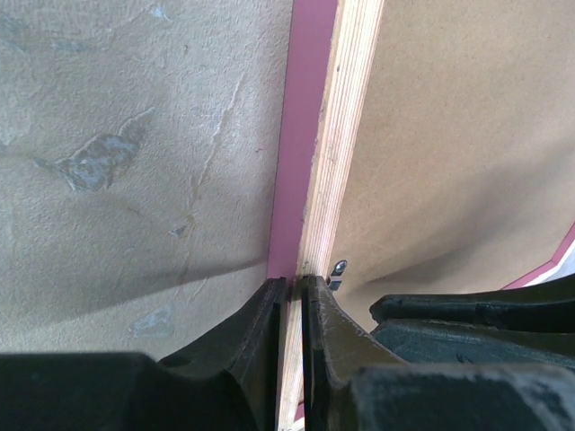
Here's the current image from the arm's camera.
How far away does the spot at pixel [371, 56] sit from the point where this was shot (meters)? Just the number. 0.107
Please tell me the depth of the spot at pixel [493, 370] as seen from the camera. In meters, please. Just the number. 0.031
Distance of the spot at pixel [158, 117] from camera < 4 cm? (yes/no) no
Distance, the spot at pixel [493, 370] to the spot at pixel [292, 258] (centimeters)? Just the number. 11.0
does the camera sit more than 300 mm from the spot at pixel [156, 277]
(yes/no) no
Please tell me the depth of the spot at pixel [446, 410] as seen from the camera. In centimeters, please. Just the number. 2.9
